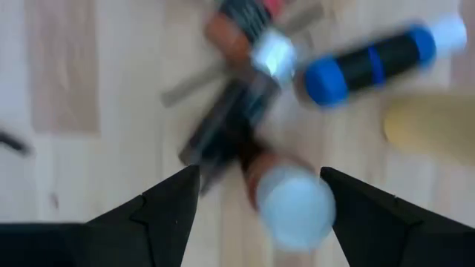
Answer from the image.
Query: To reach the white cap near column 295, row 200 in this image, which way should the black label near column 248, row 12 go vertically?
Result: down
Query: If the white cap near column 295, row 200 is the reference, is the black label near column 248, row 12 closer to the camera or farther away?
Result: farther
